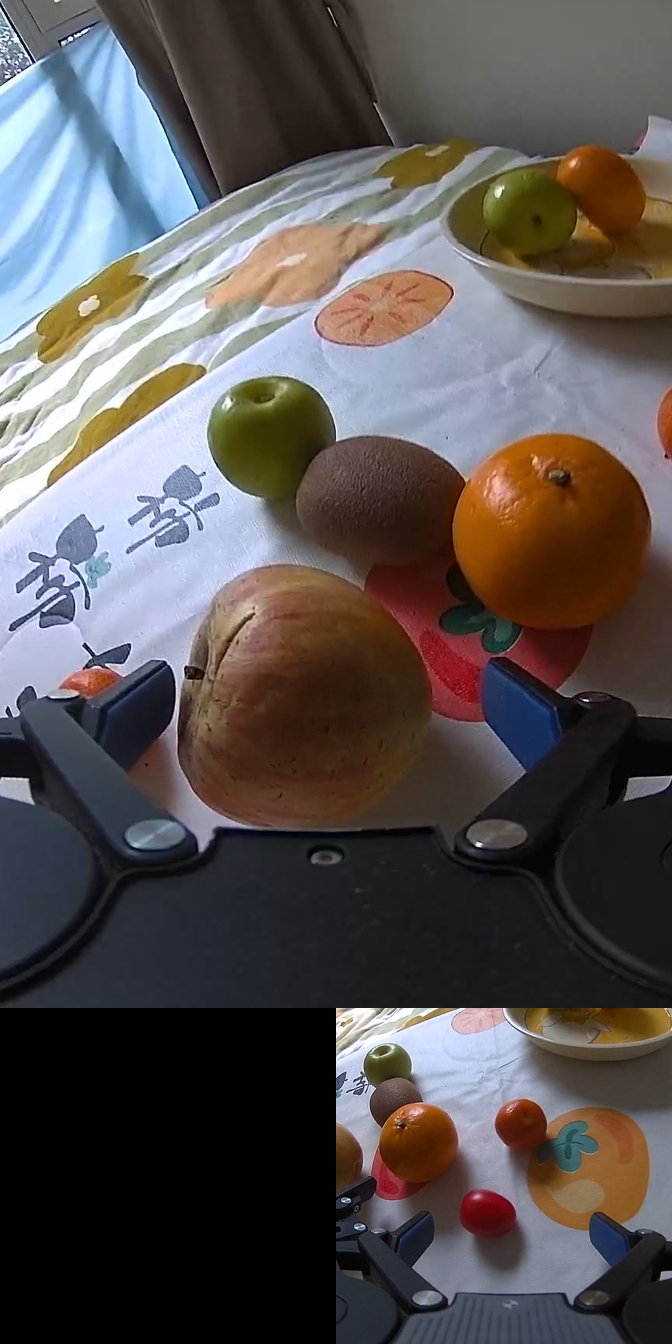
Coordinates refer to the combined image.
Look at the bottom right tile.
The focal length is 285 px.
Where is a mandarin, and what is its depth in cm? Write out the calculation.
Position in the image: (521, 1128)
Endpoints: (495, 1131), (546, 1118)
Size in pixels = sqrt((546 - 495)**2 + (1131 - 1118)**2) = 53 px
True size ~ 3.7 cm
Distance = focal length * true size / size in pixels = 285 * 3.7 / 53 = 19.9 cm
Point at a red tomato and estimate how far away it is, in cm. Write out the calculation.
Position in the image: (488, 1212)
Endpoints: (459, 1213), (515, 1213)
Size in pixels = 515 - 459 = 56 px
True size ~ 3.6 cm
Distance = focal length * true size / size in pixels = 285 * 3.6 / 56 = 18.3 cm
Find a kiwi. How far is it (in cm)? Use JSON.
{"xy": [394, 1099], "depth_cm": 23.8}
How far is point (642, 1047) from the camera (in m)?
0.20
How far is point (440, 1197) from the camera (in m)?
0.21
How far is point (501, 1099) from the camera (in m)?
0.25
